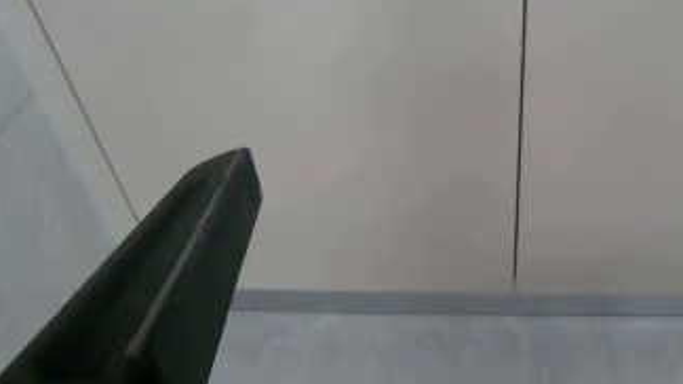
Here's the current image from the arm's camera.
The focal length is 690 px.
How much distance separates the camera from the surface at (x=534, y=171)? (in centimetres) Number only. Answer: 62.1
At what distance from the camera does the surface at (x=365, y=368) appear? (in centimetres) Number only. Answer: 82.1
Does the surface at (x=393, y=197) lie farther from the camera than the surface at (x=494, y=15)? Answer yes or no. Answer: yes
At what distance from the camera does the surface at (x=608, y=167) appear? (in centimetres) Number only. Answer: 60.5
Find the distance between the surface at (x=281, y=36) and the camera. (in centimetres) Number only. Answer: 57.0
